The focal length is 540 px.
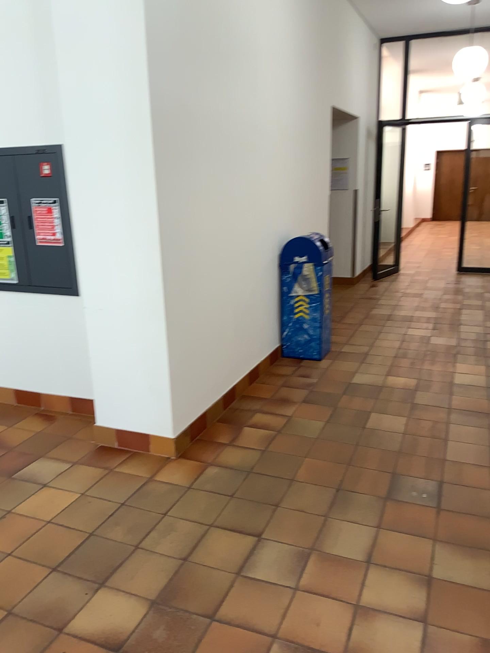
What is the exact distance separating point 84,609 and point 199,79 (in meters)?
2.70

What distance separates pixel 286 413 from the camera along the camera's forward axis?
12.2 ft

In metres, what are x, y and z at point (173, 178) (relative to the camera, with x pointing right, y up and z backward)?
(-0.38, 0.76, -2.94)

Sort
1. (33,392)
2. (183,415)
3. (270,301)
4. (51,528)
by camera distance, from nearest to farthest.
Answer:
1. (51,528)
2. (183,415)
3. (33,392)
4. (270,301)

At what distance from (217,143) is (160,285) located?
1.04m

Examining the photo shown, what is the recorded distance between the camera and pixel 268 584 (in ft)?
7.15

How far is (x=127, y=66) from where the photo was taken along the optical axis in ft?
8.91

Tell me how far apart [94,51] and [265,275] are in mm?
2104

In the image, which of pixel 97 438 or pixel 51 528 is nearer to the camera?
pixel 51 528

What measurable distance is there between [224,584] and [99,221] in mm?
1945

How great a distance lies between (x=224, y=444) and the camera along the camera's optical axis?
3301 mm

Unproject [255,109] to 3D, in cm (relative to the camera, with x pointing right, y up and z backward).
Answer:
(8, 151, -390)

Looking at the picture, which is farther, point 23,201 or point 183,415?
point 23,201

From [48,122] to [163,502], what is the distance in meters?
2.42

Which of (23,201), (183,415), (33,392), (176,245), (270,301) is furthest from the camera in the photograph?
(270,301)

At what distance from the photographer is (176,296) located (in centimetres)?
306

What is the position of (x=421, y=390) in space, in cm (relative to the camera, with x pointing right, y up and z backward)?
(131, -53, -402)

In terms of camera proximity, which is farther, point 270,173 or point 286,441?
point 270,173

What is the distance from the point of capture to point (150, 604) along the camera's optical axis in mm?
2094

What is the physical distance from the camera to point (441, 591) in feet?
6.95

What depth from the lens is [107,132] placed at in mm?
2844

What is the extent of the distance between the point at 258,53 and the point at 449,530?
3277 millimetres

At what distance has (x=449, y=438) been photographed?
129 inches
